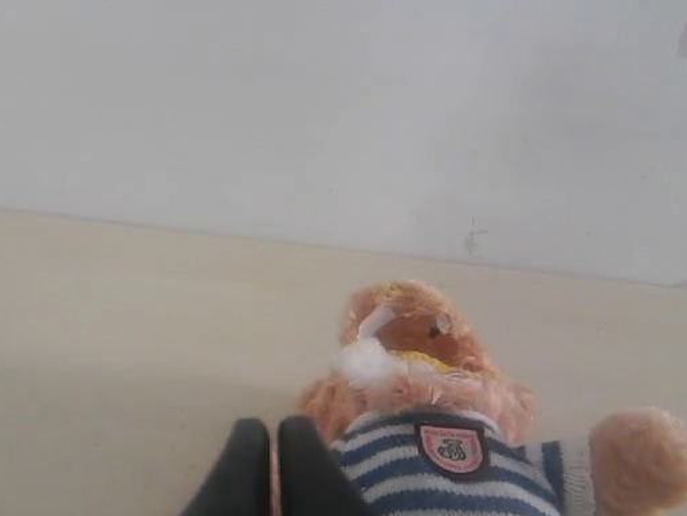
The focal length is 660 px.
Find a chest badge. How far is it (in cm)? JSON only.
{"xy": [456, 450], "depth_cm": 26.7}
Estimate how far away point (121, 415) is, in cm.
36.7
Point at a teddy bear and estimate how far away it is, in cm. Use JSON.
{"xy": [421, 419], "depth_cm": 28.8}
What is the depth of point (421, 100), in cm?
53.3
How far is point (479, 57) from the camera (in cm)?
51.5
